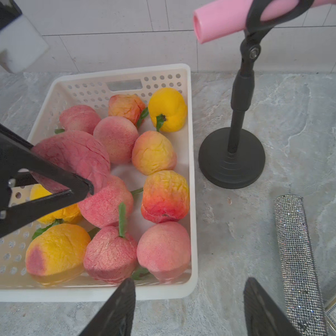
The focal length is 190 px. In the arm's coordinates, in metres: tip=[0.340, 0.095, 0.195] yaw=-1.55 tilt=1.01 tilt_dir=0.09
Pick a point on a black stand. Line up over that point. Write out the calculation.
Black stand: at (232, 159)
Where the gripper would land: (203, 294)
Error right in the picture ≈ 0.054 m
Error up in the picture ≈ 0.184 m
Picture right, in the arm's axes = (cos(yaw), sin(yaw)) = (cos(-1.55), sin(-1.55)) = (0.021, -1.000)
Picture up, in the arm's axes = (-sin(yaw), cos(yaw)) = (1.000, 0.021)
Move = error right * picture right + error up * picture up = 0.054 * (0.021, -1.000) + 0.184 * (1.000, 0.021) = (0.185, -0.050) m
Goal = tip + move = (0.340, 0.095) + (0.185, -0.050) = (0.525, 0.045) m
Distance to move = sqrt(0.185^2 + (-0.050)^2) = 0.192 m
Lined up already (within 0.02 m)? 0.192 >= 0.02, so no
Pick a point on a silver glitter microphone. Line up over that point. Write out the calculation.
Silver glitter microphone: at (295, 261)
Where the gripper would land: (203, 294)
Error right in the picture ≈ 0.113 m
Error up in the picture ≈ 0.033 m
Picture right, in the arm's axes = (cos(yaw), sin(yaw)) = (cos(-1.55), sin(-1.55)) = (0.021, -1.000)
Picture up, in the arm's axes = (-sin(yaw), cos(yaw)) = (1.000, 0.021)
Move = error right * picture right + error up * picture up = 0.113 * (0.021, -1.000) + 0.033 * (1.000, 0.021) = (0.035, -0.112) m
Goal = tip + move = (0.340, 0.095) + (0.035, -0.112) = (0.375, -0.017) m
Distance to move = sqrt(0.035^2 + (-0.112)^2) = 0.117 m
Lined up already (within 0.02 m)? 0.117 >= 0.02, so no
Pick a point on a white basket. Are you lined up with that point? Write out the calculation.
White basket: at (73, 293)
Where the gripper would land: (203, 294)
Error right in the picture ≈ -0.128 m
Error up in the picture ≈ -0.001 m
Picture right, in the arm's axes = (cos(yaw), sin(yaw)) = (cos(-1.55), sin(-1.55)) = (0.021, -1.000)
Picture up, in the arm's axes = (-sin(yaw), cos(yaw)) = (1.000, 0.021)
Move = error right * picture right + error up * picture up = -0.128 * (0.021, -1.000) + (-0.001) * (1.000, 0.021) = (-0.004, 0.128) m
Goal = tip + move = (0.340, 0.095) + (-0.004, 0.128) = (0.336, 0.223) m
Distance to move = sqrt((-0.004)^2 + 0.128^2) = 0.128 m
Lined up (within 0.02 m)? 0.128 >= 0.02, so no
